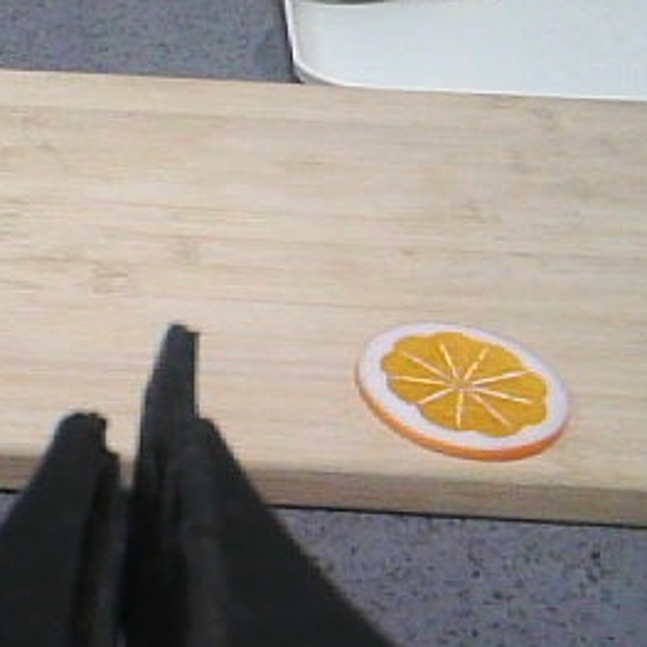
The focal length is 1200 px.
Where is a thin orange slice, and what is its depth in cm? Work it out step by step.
Location: (456, 387)
Edge pixels: (360, 362), (564, 420)
Apparent size = √((564 − 360)² + (420 − 362)²) = 212 px
Actual size ≈ 5.7 cm
Distance = focal length × actual size ÷ apparent size = 1200 × 5.7 ÷ 212 = 32.3 cm
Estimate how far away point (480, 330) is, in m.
0.37
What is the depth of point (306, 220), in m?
0.42
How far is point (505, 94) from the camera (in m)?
0.52
